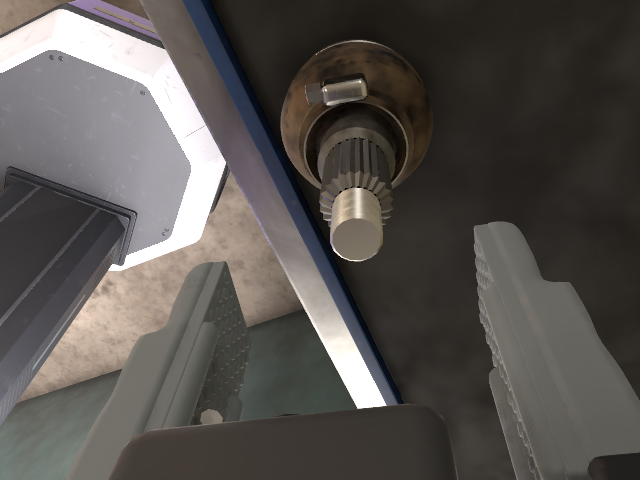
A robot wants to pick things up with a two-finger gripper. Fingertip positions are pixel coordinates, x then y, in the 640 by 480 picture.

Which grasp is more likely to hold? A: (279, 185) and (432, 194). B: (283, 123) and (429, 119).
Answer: A

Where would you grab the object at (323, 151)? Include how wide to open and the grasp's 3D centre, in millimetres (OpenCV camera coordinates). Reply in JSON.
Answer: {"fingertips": [[297, 171], [418, 190]], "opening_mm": 41, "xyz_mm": [13, -20, 200]}

